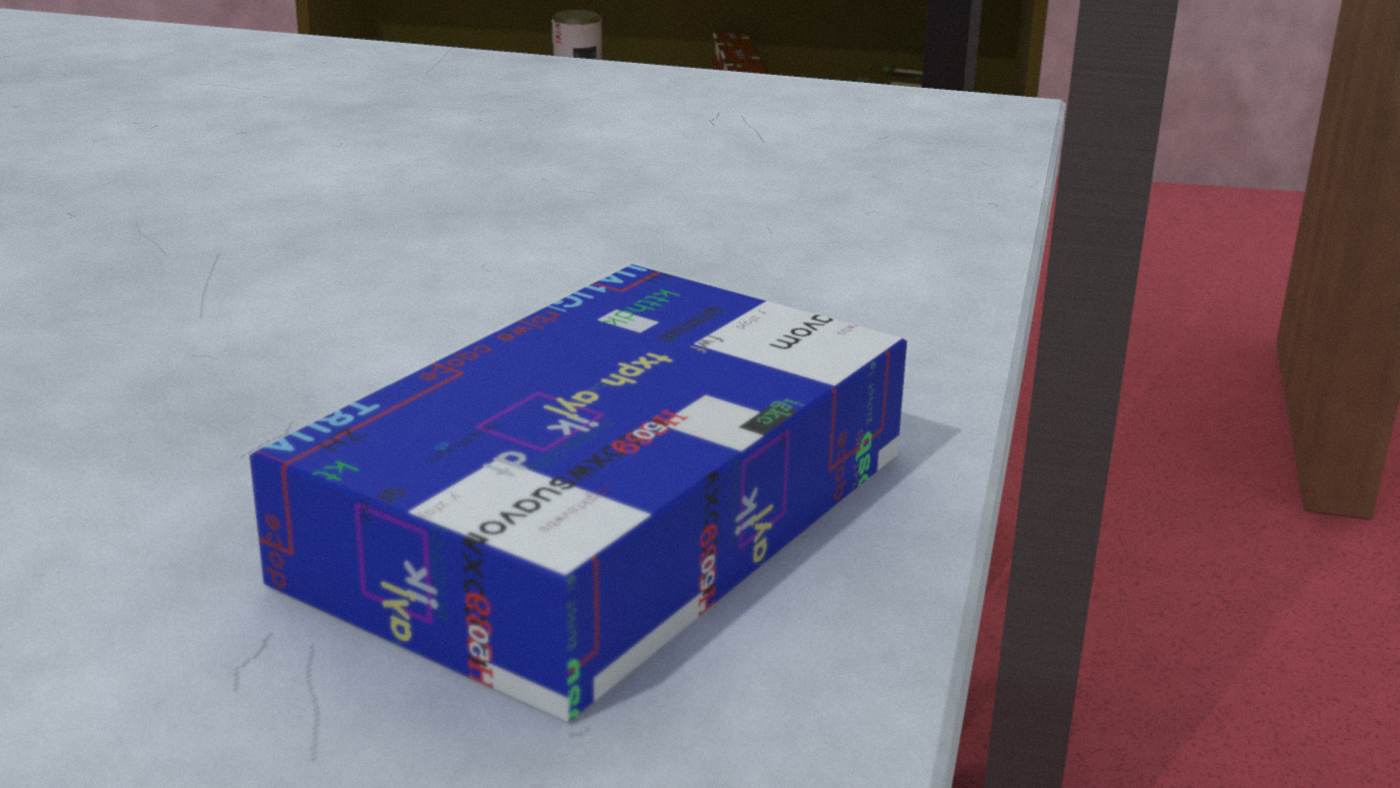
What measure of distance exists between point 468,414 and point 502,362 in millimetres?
24

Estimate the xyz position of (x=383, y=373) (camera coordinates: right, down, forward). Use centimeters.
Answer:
(-7.5, -0.5, 38.8)

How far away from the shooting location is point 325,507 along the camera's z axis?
0.933 ft

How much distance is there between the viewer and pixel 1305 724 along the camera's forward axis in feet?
5.67

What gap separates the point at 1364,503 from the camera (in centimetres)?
210.6

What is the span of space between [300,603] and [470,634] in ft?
0.14

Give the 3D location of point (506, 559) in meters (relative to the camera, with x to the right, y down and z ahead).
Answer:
(-0.031, 0.026, 0.263)

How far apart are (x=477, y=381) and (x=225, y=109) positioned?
304 millimetres

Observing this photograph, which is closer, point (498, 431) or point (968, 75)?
point (498, 431)

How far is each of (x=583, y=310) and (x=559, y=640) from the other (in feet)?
0.35

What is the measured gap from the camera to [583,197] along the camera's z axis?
503 millimetres

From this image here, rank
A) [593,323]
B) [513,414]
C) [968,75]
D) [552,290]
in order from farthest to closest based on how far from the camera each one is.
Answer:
[968,75] > [552,290] > [593,323] > [513,414]

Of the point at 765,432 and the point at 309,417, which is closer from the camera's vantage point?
the point at 765,432

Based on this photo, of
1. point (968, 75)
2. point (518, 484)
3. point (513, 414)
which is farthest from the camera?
point (968, 75)

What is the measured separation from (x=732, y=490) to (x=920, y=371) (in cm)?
11.3

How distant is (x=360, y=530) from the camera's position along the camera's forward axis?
281 millimetres

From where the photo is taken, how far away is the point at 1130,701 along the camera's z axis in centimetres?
175.6

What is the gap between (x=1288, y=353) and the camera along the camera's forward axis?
245.5 centimetres

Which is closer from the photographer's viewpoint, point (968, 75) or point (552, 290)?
point (552, 290)

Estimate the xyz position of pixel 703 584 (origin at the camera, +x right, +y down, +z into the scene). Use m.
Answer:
(0.001, 0.034, 0.295)

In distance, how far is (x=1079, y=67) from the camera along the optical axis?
3.665 ft

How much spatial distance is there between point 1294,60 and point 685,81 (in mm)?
2874

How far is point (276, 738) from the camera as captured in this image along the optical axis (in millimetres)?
264
